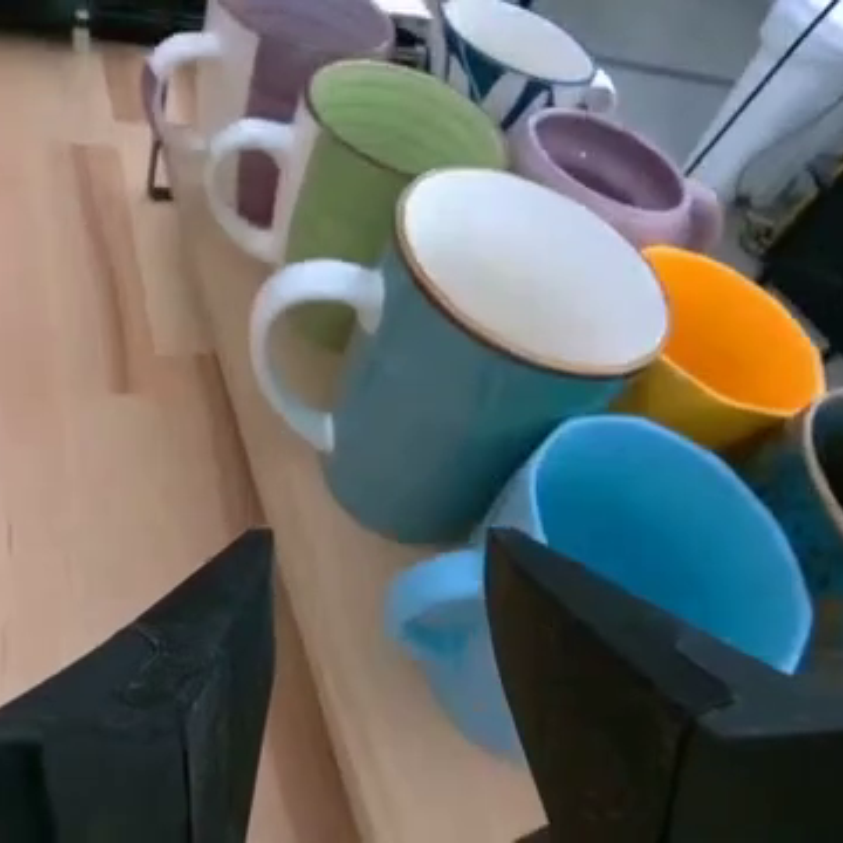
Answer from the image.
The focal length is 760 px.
In standard image pixel coordinates, would the check x(the blue mug @ column 621, row 495) > x(the green mug @ column 382, row 127) pass? Yes
If the image is rotated 180 degrees, which side of the green mug @ column 382, row 127 does the orange mug @ column 694, row 387 end up on: left or right? Left
Pushing it away from the image centre, which direction does the blue mug @ column 621, row 495 go: right or left? Right
From the point of view of a person staring straight into this camera, is the orange mug @ column 694, row 387 toward their right or left? Left
Reading the picture upward from its lower edge, which comes last, the orange mug @ column 694, row 387 or the green mug @ column 382, row 127? The green mug
